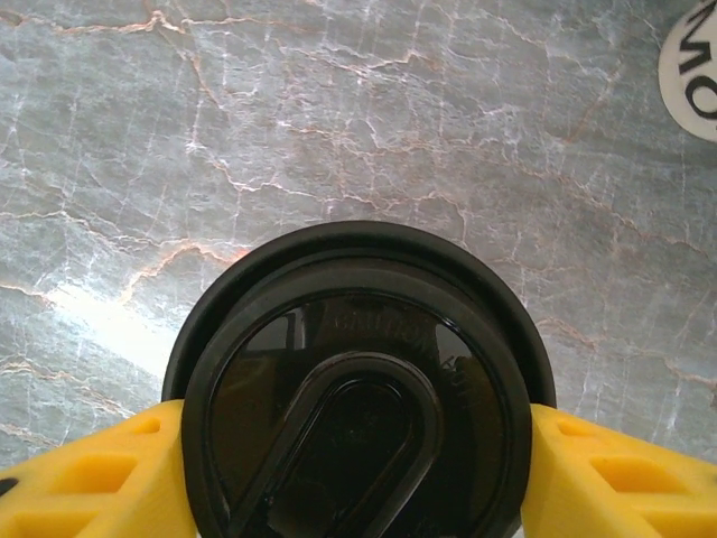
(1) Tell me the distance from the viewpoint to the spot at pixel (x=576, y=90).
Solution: 18.7cm.
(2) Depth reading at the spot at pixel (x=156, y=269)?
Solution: 18.7cm.
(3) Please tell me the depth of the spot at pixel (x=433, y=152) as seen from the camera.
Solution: 18.7cm.
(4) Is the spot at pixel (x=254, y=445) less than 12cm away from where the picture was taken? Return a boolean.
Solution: True
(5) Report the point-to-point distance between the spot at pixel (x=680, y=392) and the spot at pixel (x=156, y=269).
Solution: 24.1cm.
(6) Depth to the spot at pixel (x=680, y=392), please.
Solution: 19.9cm.
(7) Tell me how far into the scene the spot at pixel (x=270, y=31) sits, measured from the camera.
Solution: 18.1cm.
